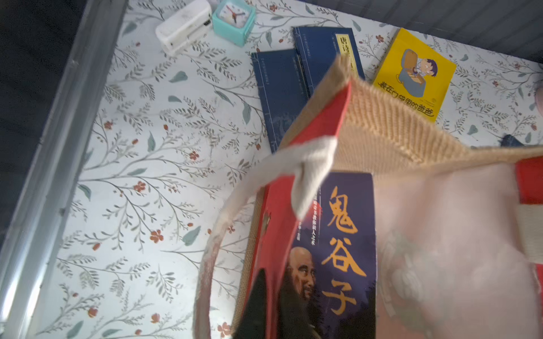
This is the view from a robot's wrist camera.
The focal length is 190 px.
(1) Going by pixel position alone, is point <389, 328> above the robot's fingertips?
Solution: no
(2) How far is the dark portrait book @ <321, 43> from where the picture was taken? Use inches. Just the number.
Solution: 14
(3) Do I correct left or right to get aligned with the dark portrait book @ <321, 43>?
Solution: right
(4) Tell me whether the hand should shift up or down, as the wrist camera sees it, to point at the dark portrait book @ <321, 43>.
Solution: up
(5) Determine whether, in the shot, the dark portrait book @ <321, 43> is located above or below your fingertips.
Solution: above
